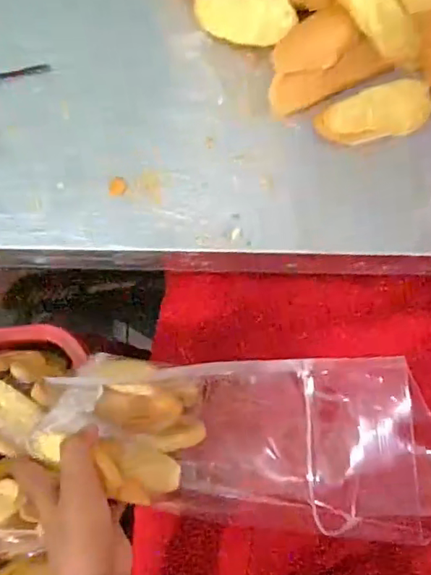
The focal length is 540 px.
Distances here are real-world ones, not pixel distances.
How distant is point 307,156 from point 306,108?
0.04 meters

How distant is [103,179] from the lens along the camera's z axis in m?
0.47

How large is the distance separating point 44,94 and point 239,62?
0.557ft

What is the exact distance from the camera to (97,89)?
487 millimetres

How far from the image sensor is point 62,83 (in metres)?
0.49

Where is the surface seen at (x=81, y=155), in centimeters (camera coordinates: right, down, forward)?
(-11.3, -10.9, 47.8)

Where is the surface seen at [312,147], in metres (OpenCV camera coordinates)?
(0.078, -0.110, 0.450)

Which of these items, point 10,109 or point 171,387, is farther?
point 10,109

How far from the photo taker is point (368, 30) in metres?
0.42

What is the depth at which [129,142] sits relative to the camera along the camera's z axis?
0.47 meters

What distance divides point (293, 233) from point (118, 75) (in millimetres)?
199

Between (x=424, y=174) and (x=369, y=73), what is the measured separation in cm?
8.8

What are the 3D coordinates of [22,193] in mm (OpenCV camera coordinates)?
(-163, -77, 477)

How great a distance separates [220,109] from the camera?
1.518 ft

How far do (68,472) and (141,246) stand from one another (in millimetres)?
193

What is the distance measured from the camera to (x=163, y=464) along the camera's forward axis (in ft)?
1.35

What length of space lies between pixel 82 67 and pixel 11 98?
66 mm

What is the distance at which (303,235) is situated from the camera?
453 millimetres

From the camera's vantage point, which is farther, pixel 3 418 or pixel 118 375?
pixel 3 418

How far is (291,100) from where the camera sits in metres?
0.45

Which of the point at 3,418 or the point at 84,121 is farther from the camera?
the point at 3,418
